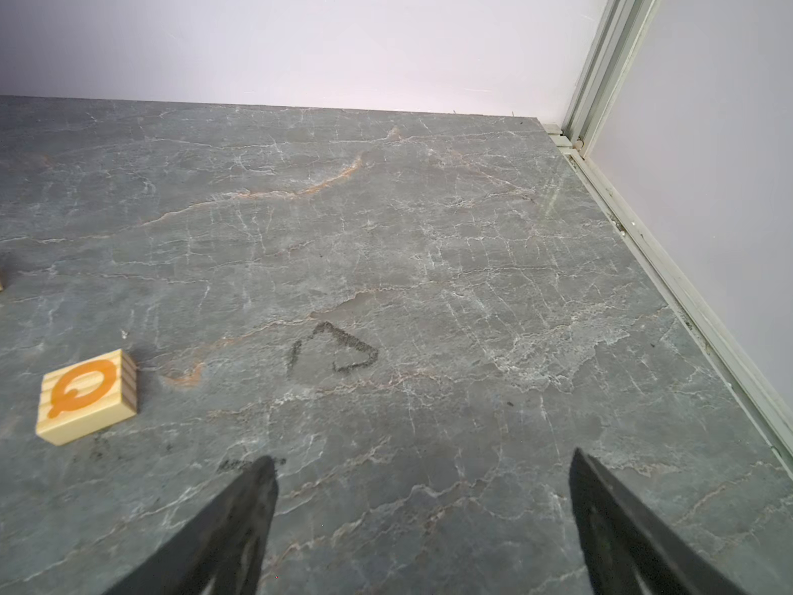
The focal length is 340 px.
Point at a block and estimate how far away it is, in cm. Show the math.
Position in the image: (88, 398)
Edges: (74, 364), (96, 430)
Size in pixels = √((96 - 74)² + (430 - 364)²) = 70 px
Actual size ≈ 3.2 cm
Distance from the camera = focal length × actual size / size in pixels = 340 × 3.2 / 70 = 15.5 cm
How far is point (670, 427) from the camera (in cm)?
18.4
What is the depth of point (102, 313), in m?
0.197
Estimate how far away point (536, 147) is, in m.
0.373
